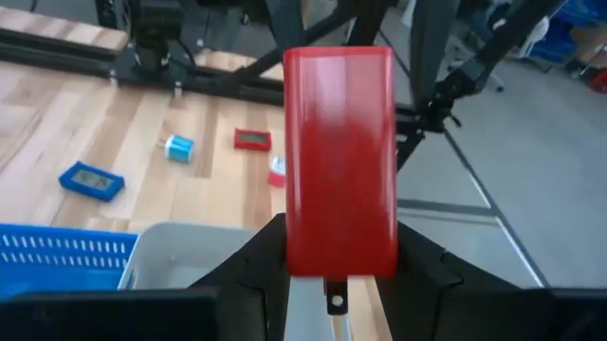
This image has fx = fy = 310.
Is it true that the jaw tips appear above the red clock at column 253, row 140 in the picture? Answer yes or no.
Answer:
No
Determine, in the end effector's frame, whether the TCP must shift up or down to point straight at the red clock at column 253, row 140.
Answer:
Down
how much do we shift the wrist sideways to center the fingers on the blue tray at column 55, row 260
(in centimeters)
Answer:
Left: 26.3cm
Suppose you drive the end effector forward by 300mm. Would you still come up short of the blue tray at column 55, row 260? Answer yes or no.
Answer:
No
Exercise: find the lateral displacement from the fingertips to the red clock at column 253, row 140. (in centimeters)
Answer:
Left: 10.0cm
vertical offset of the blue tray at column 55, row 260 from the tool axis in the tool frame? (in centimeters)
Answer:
Down: 13.1cm
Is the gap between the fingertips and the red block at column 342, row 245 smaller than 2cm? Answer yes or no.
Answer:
No
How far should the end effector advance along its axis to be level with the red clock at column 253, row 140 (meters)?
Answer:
0.412m
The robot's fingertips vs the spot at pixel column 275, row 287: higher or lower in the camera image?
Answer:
Higher
